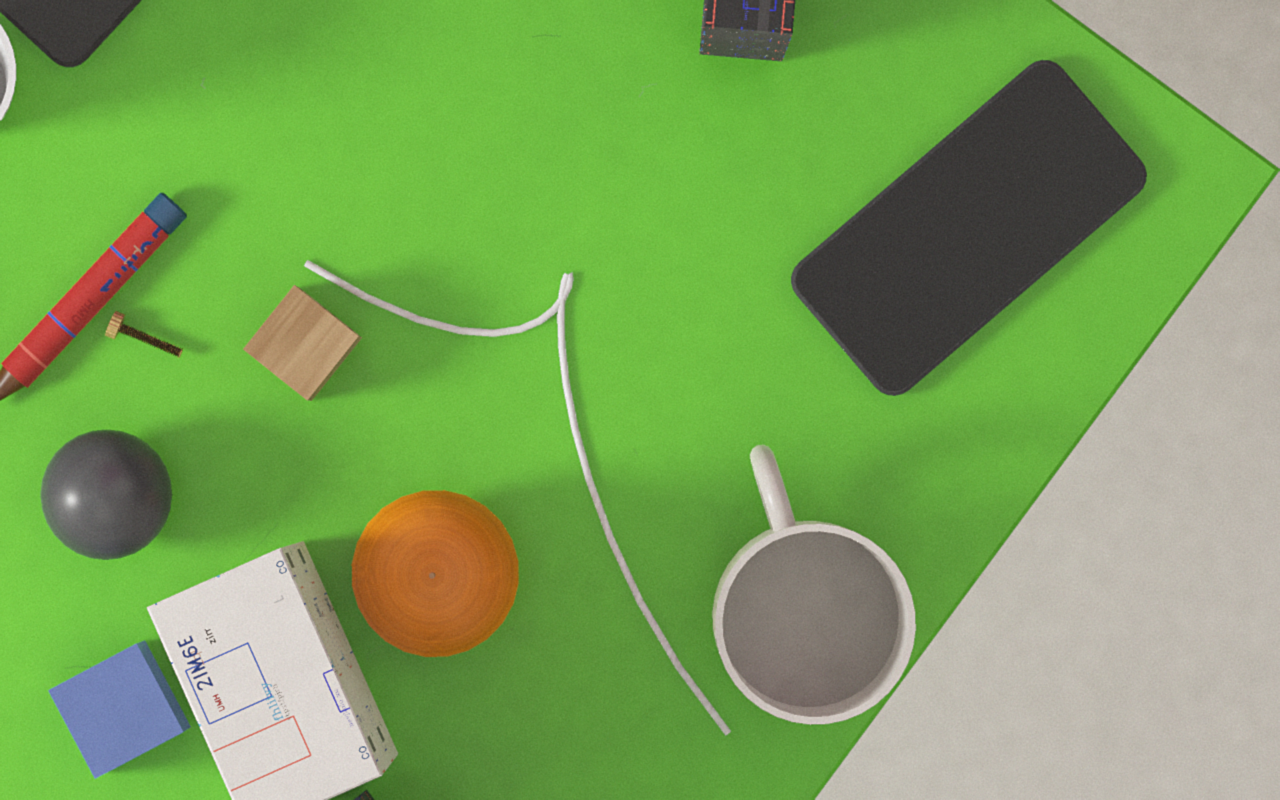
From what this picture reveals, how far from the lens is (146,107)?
2.598 meters

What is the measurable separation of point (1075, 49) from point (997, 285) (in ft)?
0.360

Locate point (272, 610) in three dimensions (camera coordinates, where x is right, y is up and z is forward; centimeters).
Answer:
(-15.1, -8.6, 243.1)

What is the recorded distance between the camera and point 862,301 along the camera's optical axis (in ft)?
8.496

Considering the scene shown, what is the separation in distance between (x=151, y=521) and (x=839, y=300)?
1.032 ft

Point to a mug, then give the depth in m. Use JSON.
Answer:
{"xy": [811, 614], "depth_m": 2.593}

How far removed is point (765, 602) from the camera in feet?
8.507

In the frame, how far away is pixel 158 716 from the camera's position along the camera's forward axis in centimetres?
255.4

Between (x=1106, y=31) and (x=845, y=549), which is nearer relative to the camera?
(x=845, y=549)

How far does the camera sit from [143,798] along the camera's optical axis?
2597mm

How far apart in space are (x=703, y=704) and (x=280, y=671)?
0.240 metres

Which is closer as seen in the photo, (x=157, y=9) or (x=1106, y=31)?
(x=157, y=9)

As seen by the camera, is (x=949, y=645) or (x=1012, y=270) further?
(x=949, y=645)

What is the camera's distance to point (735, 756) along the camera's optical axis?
2.597 meters

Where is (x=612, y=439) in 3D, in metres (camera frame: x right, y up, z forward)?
(-0.012, -0.017, 2.598)

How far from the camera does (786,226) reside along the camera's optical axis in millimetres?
2598

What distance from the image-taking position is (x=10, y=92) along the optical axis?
2.507 m

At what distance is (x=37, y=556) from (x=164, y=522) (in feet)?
0.224
